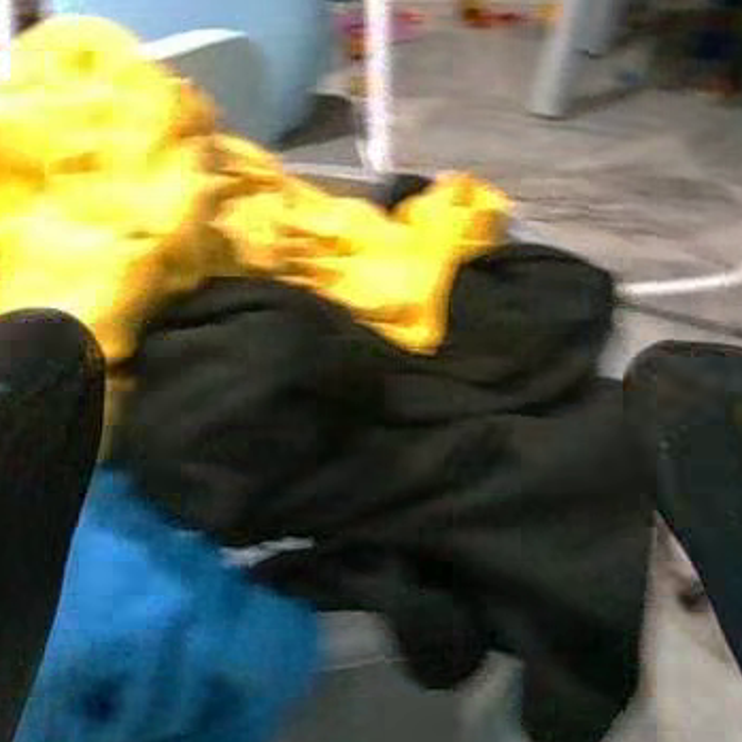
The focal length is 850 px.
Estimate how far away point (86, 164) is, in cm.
33.3
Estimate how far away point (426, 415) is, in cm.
35.1
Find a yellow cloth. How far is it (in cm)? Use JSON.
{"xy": [77, 186], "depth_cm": 33.0}
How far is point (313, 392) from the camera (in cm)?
29.8
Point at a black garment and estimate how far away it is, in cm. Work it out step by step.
Position in the image: (466, 483)
Opposite edges: (215, 283), (644, 563)
Span in the image = √((644 - 215)² + (563 - 283)²) = 512 px
Physical span ≈ 19.8 cm
Depth = focal length · physical span / span in the image = 850 · 19.8 / 512 = 32.9 cm
